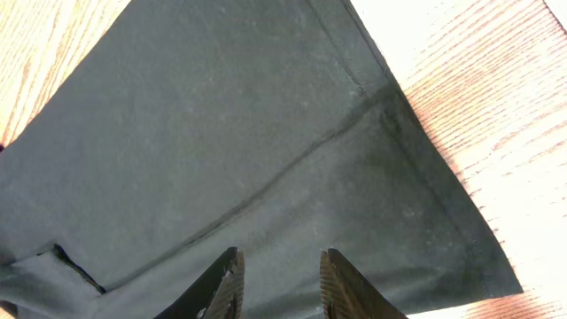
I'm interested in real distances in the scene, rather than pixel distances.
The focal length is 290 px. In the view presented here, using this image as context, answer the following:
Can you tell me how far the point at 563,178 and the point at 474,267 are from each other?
80mm

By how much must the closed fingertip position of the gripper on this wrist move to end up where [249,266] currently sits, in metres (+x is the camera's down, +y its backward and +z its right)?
(0.066, -0.174, -0.029)

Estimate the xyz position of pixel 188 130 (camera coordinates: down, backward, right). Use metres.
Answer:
(-0.024, -0.245, -0.079)

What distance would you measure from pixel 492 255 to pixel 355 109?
0.139 meters

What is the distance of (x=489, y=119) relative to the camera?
0.575 feet

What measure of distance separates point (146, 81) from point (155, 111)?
25 mm

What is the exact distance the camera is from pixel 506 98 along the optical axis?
16.9 cm

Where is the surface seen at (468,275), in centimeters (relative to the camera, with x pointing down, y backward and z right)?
(8.5, -20.7, 13.6)

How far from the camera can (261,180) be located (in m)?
0.237

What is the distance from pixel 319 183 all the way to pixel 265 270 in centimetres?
10.4

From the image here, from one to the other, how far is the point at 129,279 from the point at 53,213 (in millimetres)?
122

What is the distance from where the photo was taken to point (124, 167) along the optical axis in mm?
281

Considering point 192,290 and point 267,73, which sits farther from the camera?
point 267,73

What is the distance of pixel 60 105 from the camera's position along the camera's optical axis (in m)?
0.282

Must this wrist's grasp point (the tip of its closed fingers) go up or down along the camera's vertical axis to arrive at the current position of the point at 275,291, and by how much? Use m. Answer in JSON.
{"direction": "down", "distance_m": 0.090}

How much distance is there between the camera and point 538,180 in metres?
0.177

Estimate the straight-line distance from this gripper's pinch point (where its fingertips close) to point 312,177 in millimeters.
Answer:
132

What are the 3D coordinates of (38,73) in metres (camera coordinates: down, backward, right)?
(-0.083, -0.280, -0.239)

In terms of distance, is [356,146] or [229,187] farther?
[229,187]

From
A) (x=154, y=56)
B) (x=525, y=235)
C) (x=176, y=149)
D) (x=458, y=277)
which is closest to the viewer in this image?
(x=525, y=235)

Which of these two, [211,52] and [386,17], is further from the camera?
[211,52]

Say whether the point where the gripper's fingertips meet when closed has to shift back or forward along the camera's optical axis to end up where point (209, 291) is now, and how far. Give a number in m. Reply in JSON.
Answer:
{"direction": "back", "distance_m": 0.031}

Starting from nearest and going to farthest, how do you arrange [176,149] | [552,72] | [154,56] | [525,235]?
[552,72]
[525,235]
[154,56]
[176,149]

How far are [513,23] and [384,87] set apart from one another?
74 mm

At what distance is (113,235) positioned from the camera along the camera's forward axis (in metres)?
0.316

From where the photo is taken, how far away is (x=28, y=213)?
1.158 feet

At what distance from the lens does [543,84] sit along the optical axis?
0.531ft
